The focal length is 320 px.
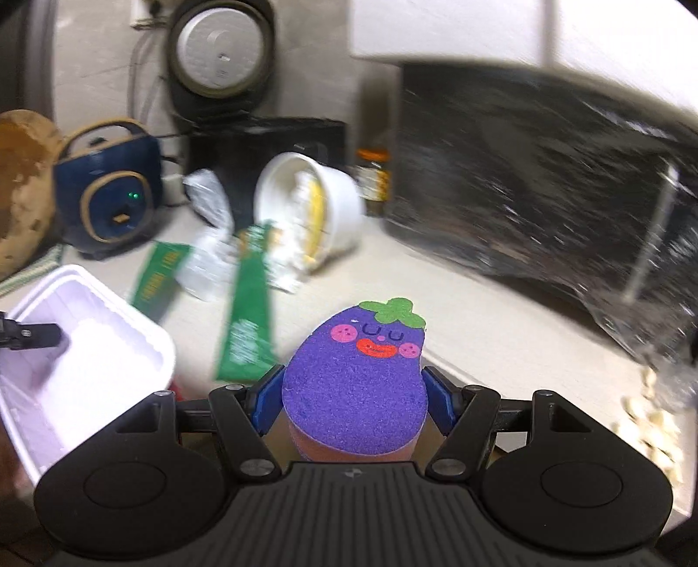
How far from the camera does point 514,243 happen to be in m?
0.345

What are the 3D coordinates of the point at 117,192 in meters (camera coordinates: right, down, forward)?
(-0.350, -0.151, 0.378)

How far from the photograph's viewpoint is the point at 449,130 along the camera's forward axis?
34.6 cm

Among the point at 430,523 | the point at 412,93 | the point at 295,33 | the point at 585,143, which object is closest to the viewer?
the point at 430,523

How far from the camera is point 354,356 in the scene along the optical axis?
5.04 inches

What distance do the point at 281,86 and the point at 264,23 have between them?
19.1 centimetres

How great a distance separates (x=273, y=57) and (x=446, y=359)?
0.720 meters

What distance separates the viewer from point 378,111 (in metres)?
0.574

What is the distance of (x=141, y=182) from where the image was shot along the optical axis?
41.1cm

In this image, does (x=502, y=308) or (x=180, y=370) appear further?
(x=502, y=308)

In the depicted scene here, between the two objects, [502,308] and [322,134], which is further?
[322,134]

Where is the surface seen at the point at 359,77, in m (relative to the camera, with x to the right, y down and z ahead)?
(0.016, -0.435, 0.552)

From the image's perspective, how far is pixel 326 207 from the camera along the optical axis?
34.8 centimetres

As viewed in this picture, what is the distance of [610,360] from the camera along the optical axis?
28.4cm

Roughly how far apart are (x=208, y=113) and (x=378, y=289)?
527 mm

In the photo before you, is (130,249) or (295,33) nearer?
(130,249)

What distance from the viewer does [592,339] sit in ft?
1.028

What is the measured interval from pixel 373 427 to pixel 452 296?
1.004 ft

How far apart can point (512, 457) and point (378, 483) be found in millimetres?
28

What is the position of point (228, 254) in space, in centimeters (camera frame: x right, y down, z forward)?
(-16.1, -5.2, 40.3)

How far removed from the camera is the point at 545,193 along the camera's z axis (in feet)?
0.952

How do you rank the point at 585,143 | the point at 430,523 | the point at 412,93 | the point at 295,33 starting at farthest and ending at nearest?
the point at 295,33 > the point at 412,93 > the point at 585,143 > the point at 430,523

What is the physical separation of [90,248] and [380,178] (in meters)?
0.508
